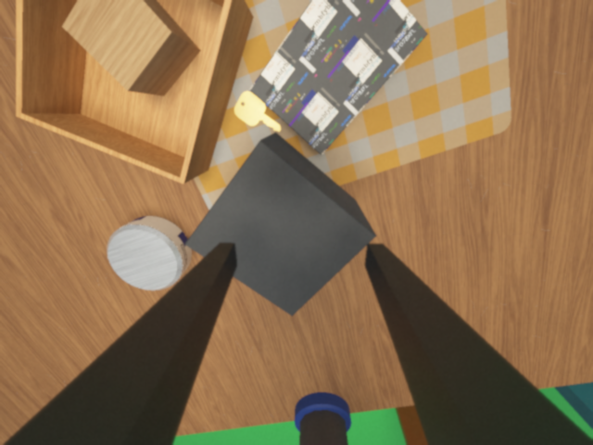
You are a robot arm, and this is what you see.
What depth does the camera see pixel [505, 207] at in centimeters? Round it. ~29 centimetres
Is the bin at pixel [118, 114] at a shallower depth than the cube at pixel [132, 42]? no
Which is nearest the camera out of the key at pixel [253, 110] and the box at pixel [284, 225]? the box
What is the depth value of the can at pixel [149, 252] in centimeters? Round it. ~29 centimetres
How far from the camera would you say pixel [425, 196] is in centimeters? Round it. ~29 centimetres
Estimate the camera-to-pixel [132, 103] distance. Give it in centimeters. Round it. ~26 centimetres
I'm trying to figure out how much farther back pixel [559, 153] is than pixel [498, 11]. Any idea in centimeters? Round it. ~4 centimetres
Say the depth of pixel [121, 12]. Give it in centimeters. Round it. ~18 centimetres
